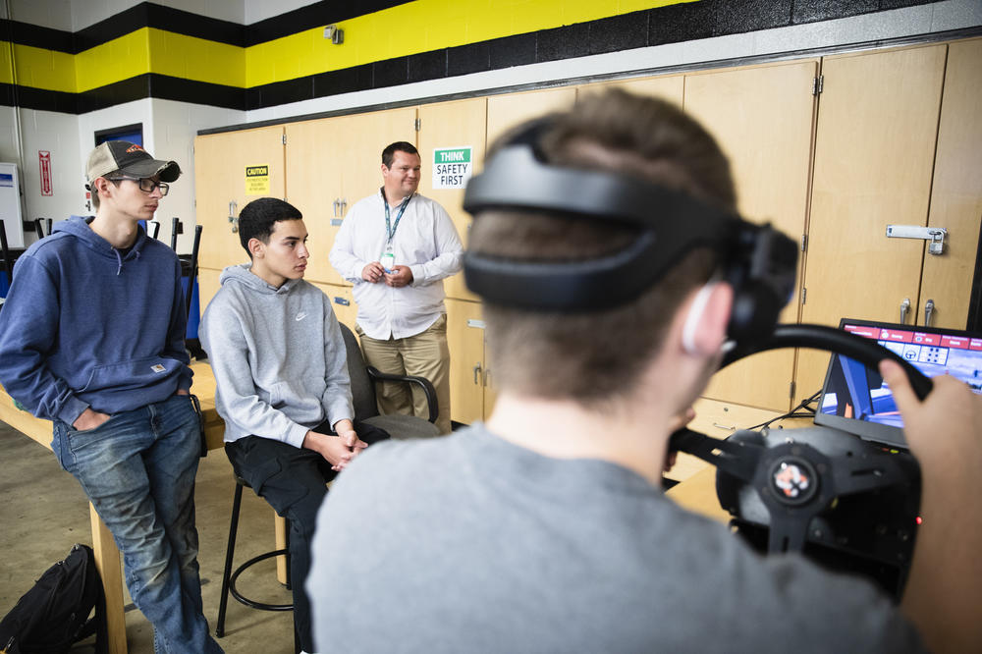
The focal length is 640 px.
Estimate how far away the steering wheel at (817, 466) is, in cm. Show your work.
Endpoints: (671, 439), (918, 525)
Real size ≈ 27.7 cm
Size in the image = √((918 - 671)² + (525 - 439)²) = 262 px
Distance from the camera = focal length × real size / size in the image = 640 × 27.7 / 262 = 67.7 cm
